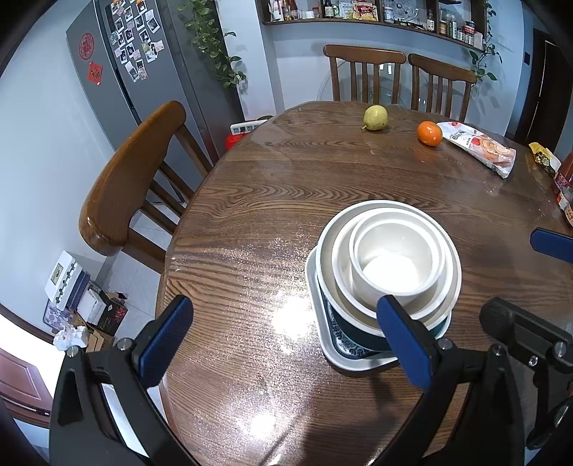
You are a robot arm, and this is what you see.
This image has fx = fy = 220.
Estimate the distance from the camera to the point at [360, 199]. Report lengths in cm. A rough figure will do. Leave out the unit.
32
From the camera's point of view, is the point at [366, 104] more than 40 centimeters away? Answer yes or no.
Yes.
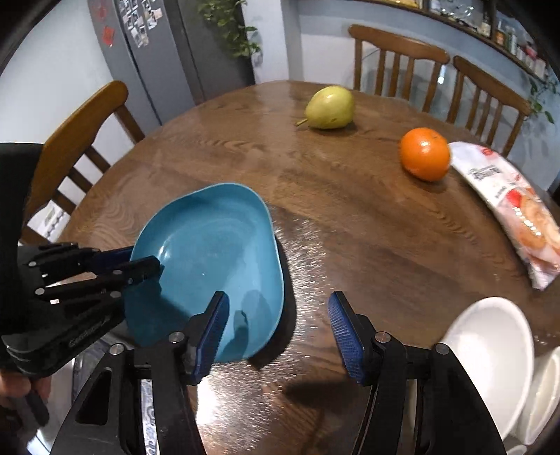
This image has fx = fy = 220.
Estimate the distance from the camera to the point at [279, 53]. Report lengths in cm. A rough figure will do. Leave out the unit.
82
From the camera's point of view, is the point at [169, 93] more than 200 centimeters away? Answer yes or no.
No.
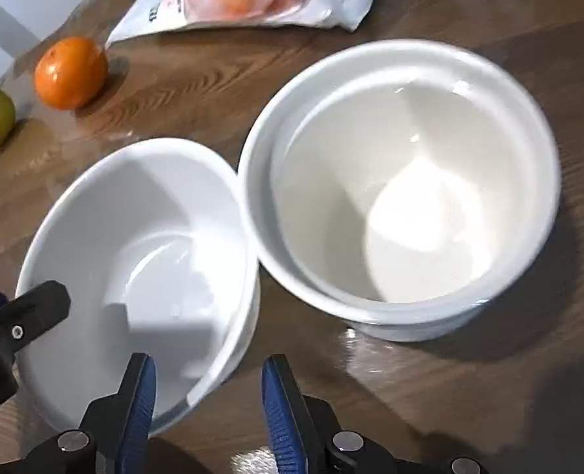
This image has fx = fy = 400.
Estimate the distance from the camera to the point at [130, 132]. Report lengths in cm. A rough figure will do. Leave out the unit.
24
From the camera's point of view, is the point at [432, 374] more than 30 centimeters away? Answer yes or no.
No.
